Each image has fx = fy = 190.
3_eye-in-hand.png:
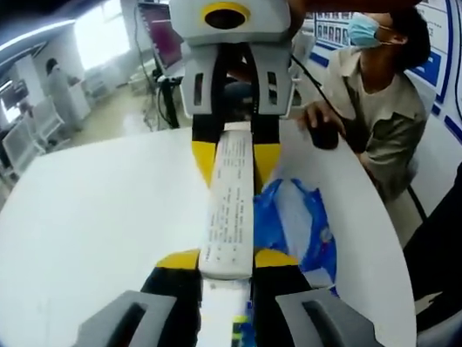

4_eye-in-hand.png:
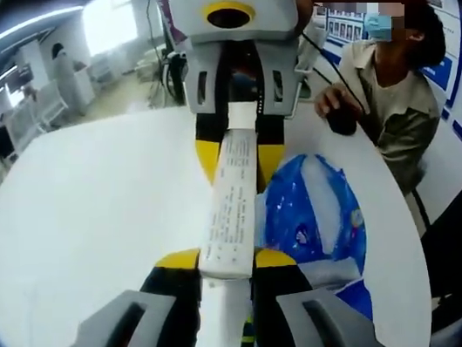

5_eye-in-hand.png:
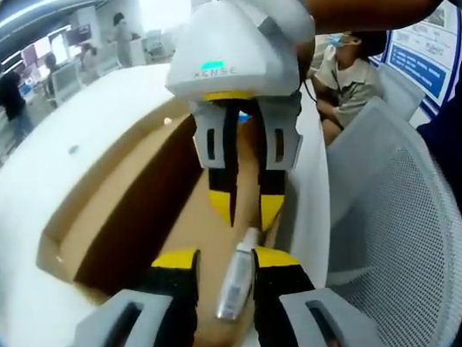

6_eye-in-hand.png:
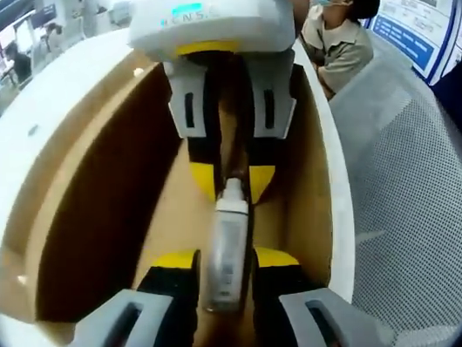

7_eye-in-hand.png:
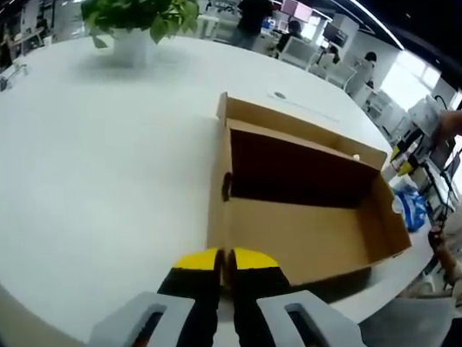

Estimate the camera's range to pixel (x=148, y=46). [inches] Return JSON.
{"estimate_in": 15.7}
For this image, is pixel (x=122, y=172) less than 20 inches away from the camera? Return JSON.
{"estimate": true}
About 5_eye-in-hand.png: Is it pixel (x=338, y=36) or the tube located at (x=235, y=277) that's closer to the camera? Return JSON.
{"estimate": "tube located at (x=235, y=277)"}
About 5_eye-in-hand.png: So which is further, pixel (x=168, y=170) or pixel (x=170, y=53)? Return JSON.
{"estimate": "pixel (x=170, y=53)"}
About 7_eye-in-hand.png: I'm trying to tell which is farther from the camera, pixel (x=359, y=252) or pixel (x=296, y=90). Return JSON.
{"estimate": "pixel (x=296, y=90)"}
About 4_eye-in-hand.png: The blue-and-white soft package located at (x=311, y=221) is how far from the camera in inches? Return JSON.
{"estimate_in": 5.2}
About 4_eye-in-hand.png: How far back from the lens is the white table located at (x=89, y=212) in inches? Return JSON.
{"estimate_in": 8.2}
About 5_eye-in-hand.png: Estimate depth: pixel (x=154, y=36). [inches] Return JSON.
{"estimate_in": 129.0}
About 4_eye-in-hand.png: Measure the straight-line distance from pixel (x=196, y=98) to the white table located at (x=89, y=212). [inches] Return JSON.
{"estimate_in": 9.0}
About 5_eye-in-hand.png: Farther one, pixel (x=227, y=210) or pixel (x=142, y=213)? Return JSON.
{"estimate": "pixel (x=142, y=213)"}
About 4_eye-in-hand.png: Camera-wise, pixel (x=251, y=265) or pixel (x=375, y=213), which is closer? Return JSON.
{"estimate": "pixel (x=251, y=265)"}
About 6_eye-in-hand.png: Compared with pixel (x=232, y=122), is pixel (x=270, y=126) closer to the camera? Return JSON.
{"estimate": true}
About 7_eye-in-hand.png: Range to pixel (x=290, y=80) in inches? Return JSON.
{"estimate_in": 27.2}
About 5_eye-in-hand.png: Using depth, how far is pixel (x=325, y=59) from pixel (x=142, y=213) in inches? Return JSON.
{"estimate_in": 39.0}
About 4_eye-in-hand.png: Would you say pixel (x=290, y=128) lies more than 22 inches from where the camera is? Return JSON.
{"estimate": false}
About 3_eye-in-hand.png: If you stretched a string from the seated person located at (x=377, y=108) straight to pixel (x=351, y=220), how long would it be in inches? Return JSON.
{"estimate_in": 15.1}
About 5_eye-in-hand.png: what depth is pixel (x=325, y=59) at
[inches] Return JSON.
{"estimate_in": 27.8}
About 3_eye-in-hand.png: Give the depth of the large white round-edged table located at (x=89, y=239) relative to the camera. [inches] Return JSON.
{"estimate_in": 9.0}
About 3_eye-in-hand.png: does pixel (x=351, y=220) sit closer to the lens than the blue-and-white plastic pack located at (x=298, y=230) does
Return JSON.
{"estimate": false}
